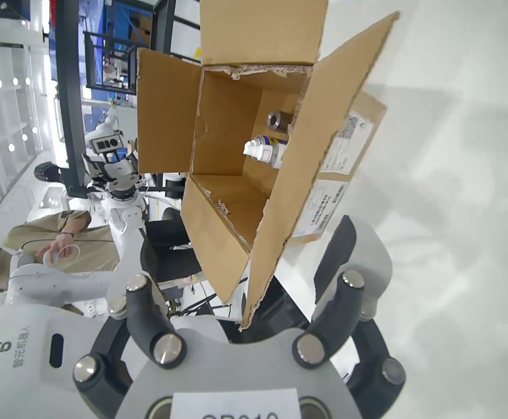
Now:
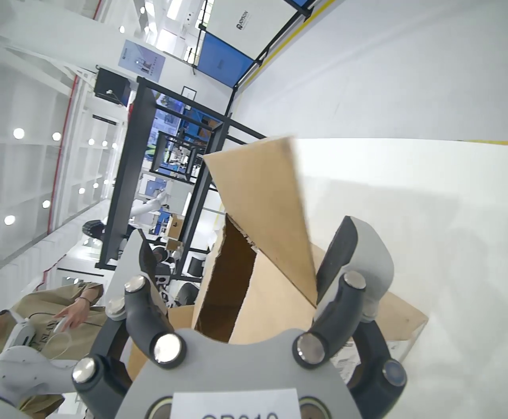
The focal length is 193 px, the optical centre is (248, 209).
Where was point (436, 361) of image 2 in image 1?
[383, 129]
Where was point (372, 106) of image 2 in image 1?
out of view
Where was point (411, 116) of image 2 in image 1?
out of view
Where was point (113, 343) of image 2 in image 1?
on the gripper
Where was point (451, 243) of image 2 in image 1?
[392, 42]
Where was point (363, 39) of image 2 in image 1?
out of view
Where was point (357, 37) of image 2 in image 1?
out of view
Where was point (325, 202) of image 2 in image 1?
hidden
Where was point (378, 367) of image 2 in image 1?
on the gripper
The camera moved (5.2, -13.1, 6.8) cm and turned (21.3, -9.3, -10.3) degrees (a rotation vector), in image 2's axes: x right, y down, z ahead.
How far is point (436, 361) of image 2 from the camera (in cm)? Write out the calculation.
Match in image 1: (383, 129)
Lens distortion: too large to triangulate
Estimated depth: about 17.3 cm
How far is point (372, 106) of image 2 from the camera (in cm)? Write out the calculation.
Match in image 1: out of view, so can't triangulate
Estimated depth: about 107.3 cm
